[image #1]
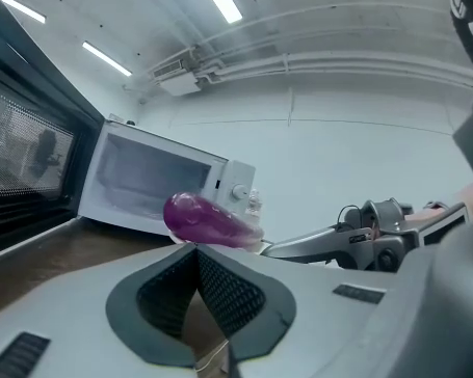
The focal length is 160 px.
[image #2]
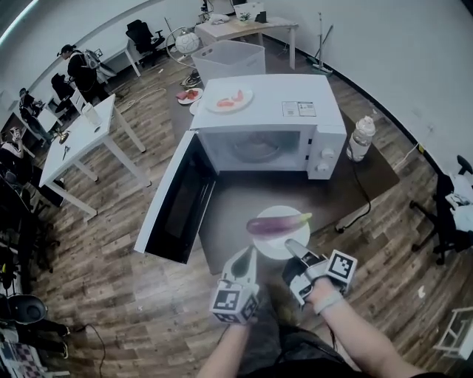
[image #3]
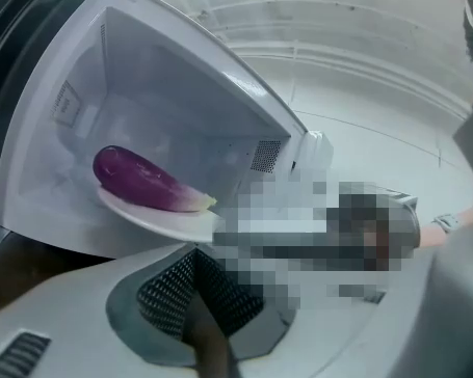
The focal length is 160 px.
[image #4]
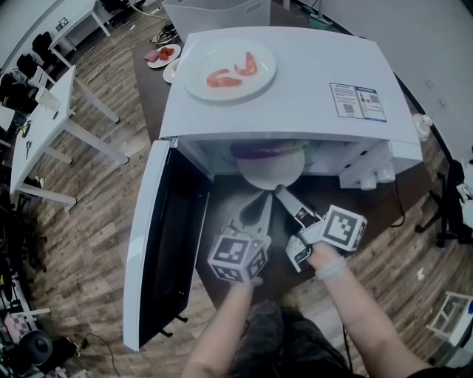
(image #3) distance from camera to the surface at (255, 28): 5.6 feet
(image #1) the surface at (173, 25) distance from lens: 5.1 feet
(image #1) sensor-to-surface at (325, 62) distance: 5.2 feet
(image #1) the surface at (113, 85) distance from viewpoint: 9.0 feet
